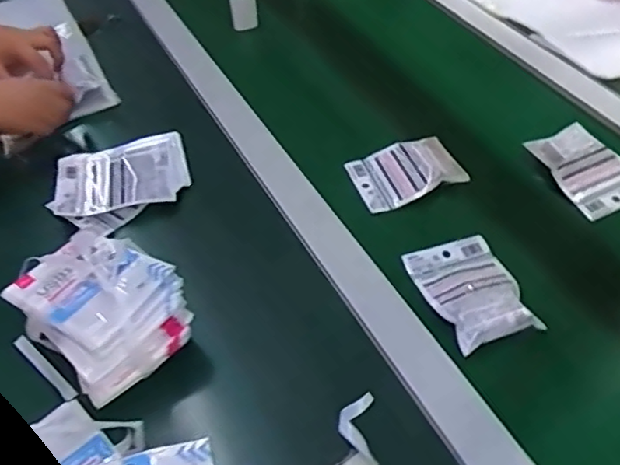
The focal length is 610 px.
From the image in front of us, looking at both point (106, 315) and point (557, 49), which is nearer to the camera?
point (106, 315)

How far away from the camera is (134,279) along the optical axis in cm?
56.1

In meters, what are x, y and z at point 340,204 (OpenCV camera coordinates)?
(0.036, -0.033, 0.731)

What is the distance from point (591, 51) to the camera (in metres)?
0.914

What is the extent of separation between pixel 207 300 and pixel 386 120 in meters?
0.413

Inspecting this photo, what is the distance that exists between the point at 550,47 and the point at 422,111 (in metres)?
0.219

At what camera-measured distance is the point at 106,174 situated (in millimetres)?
752

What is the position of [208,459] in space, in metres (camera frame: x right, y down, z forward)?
(-0.087, 0.194, 0.518)

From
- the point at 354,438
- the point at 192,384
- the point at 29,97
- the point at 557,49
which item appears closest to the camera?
the point at 354,438

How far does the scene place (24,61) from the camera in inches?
34.58

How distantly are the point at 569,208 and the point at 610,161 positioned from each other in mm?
93

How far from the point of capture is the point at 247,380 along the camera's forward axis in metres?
0.752

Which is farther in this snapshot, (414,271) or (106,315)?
(414,271)

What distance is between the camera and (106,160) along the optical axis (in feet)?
2.518

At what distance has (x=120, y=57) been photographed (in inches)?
33.52

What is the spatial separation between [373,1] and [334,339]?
2.389ft

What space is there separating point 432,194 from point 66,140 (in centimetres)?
49.1

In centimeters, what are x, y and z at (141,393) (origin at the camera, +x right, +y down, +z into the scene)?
(-15.8, 15.0, 57.0)

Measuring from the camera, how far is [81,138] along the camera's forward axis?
2.744 feet

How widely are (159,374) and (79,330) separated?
0.280 ft

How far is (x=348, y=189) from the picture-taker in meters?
0.743

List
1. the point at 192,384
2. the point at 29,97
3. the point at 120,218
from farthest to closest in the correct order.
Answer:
the point at 29,97, the point at 120,218, the point at 192,384

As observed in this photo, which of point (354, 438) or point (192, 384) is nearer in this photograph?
point (354, 438)
